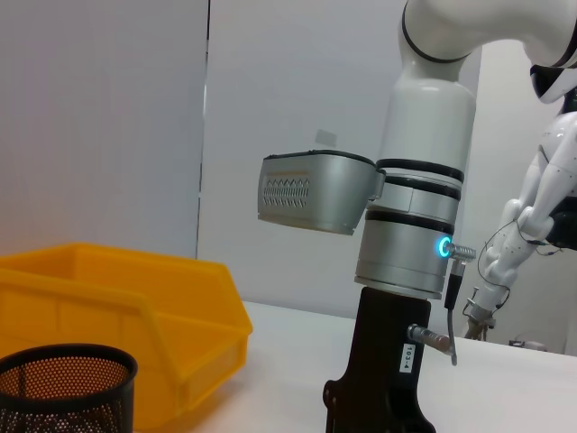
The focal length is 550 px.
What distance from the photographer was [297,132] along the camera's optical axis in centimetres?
82.4

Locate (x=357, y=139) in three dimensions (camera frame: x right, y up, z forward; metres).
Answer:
(0.109, 0.116, 0.800)

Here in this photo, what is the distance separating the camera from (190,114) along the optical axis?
0.828 metres

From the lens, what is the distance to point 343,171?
0.341 meters

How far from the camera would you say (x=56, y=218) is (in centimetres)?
58.6

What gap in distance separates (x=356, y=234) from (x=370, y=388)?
0.442 metres

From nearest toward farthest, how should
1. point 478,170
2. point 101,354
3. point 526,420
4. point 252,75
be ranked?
point 101,354, point 526,420, point 252,75, point 478,170

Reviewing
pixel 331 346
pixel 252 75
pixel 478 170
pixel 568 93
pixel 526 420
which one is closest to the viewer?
pixel 526 420

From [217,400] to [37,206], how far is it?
264 millimetres

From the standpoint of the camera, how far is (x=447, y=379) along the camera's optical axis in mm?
604

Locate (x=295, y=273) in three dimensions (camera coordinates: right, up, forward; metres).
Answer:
(0.020, -0.085, 0.843)

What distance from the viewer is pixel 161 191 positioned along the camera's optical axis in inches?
30.67

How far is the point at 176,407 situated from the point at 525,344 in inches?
92.69

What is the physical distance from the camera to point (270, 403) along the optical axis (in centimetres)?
51.9

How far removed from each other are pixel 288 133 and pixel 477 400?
45.3 cm

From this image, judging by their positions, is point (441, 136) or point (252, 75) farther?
point (252, 75)

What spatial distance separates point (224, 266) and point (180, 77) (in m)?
0.362

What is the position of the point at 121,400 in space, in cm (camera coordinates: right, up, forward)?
(-9.0, -10.1, 30.9)

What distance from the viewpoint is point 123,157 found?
68.4 centimetres

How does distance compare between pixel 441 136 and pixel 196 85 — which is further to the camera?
pixel 196 85

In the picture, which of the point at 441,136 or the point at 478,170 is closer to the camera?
the point at 441,136

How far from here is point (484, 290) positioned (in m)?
1.972

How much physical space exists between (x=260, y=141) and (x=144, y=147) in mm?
189
